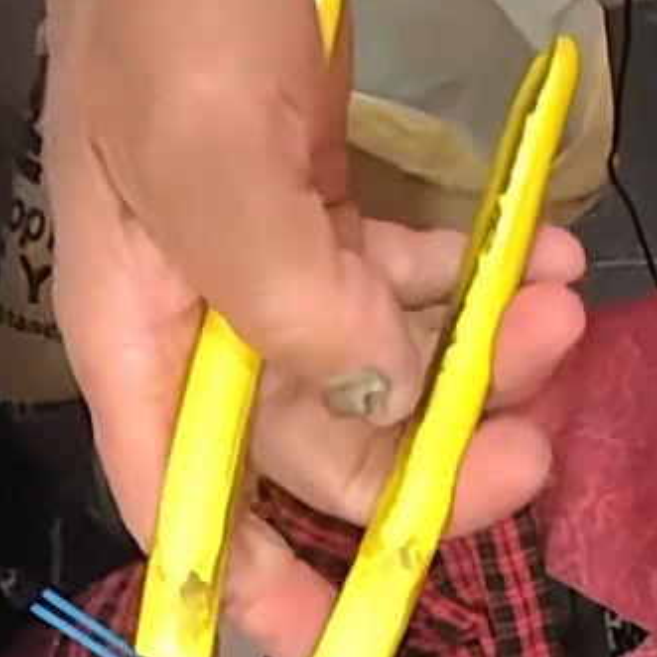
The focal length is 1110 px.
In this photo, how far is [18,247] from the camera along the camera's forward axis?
0.879 metres

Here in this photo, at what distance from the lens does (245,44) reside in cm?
17.9

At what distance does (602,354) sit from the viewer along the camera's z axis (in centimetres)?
52.3

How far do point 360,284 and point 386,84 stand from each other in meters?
0.570

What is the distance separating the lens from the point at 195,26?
0.580ft

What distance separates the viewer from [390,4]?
0.719m

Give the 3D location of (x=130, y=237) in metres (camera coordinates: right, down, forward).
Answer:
(-0.033, -0.015, 0.190)

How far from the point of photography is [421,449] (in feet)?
0.676

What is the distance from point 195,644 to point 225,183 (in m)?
0.079

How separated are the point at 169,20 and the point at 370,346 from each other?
0.059 metres

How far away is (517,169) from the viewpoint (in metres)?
0.213

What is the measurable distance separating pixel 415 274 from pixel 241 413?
0.057m

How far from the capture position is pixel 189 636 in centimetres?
19.2

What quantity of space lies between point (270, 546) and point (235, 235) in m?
0.067

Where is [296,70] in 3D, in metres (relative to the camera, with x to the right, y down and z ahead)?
(-0.005, -0.040, 0.182)

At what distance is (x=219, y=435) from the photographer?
7.72 inches

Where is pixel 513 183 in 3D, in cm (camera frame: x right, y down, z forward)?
(3.5, -2.7, 21.3)

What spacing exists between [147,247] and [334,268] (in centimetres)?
3.2
